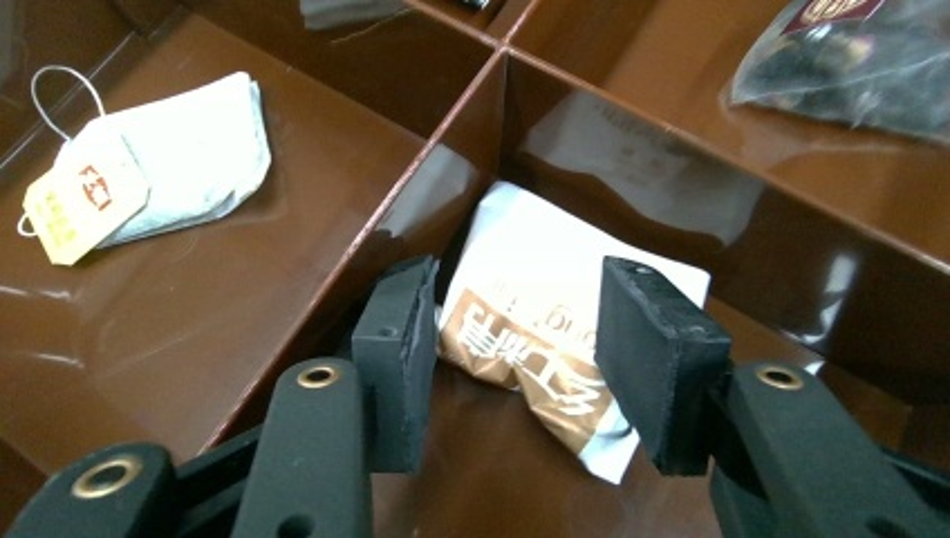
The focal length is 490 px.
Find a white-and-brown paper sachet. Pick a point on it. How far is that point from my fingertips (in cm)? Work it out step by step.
Where the fingertips would meet: pixel (516, 301), depth ~ 11.4 cm
White-and-brown paper sachet: pixel (550, 337), depth ~ 10.9 cm
Forward = object depth - fingertip depth = 10.9 - 11.4 = -0.5 cm
Right of the fingertips ~ 0.7 cm
Down from the fingertips ~ 0.8 cm
Total distance = sqrt(forward**2 + right**2 + down**2) = sqrt((-0.5)**2 + 0.7**2 + 0.8**2) = 1.2 cm
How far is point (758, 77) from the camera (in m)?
0.133
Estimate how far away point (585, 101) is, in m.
0.090
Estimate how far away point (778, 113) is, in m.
0.139
